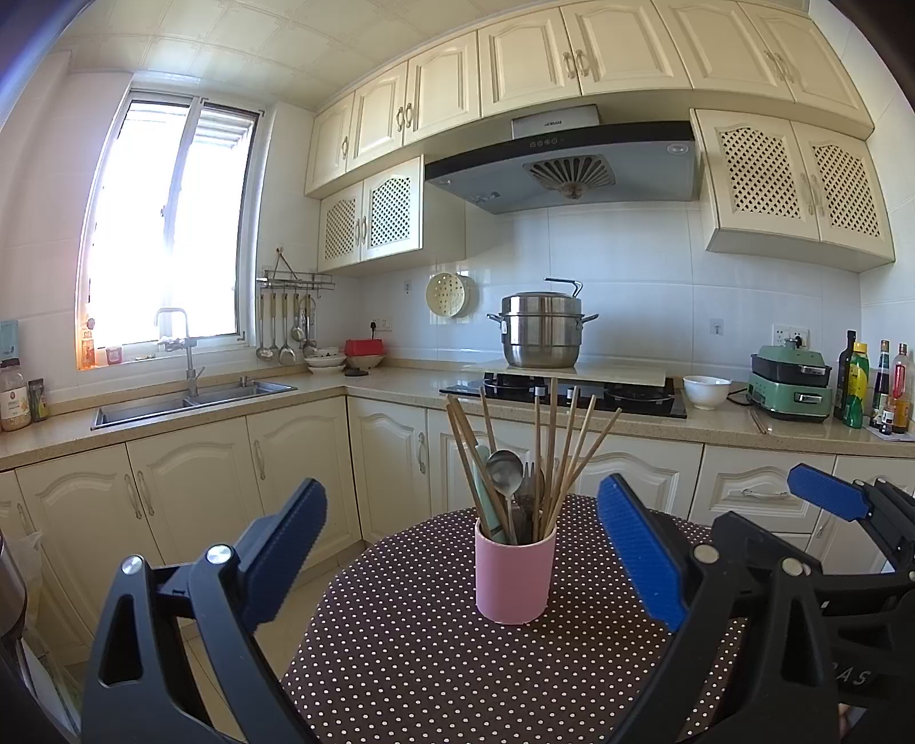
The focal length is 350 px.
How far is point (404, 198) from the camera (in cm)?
137.2
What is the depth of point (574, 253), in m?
1.330
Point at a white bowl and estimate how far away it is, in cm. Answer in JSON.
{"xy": [707, 391], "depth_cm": 79.4}
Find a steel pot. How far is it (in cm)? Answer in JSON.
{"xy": [541, 332], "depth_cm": 109.8}
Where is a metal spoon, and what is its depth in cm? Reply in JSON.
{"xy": [505, 471], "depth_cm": 34.9}
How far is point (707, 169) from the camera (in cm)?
72.6
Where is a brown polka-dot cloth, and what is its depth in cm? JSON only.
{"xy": [435, 659], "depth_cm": 25.8}
